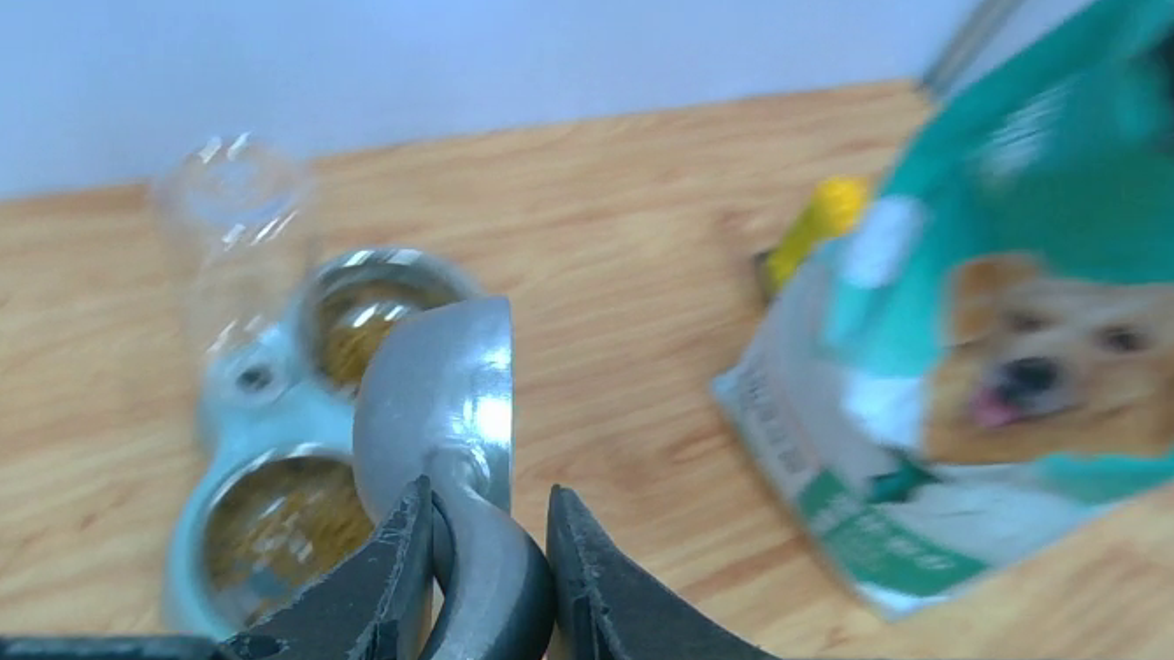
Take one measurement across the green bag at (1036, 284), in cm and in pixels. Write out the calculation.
Real size ≈ 17.5 cm
Endpoints: (927, 124), (1170, 479)
Size in pixels = sqrt((1170 - 927)^2 + (479 - 124)^2) = 430 px
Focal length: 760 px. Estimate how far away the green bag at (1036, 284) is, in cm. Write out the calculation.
Distance = focal length * real size / size in pixels = 760 * 17.5 / 430 = 30.9 cm
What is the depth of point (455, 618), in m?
0.110
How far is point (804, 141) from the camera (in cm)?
77.9
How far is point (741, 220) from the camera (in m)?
0.697
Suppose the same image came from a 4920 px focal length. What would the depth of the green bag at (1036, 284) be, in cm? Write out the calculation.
Distance = focal length * real size / size in pixels = 4920 * 17.5 / 430 = 200.2 cm
